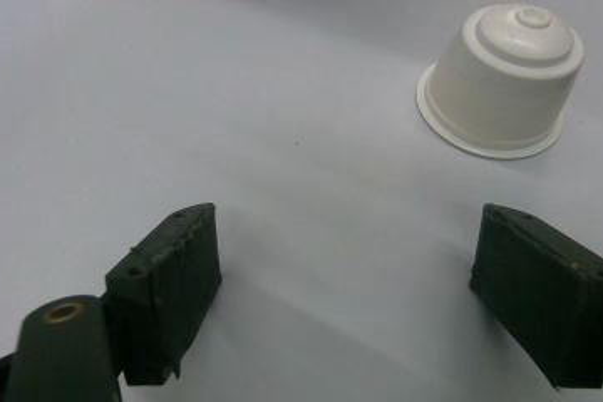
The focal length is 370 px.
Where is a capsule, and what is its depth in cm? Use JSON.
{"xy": [503, 79], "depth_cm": 10.7}
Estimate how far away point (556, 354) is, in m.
0.063
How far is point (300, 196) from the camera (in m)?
0.118
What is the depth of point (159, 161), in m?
0.125
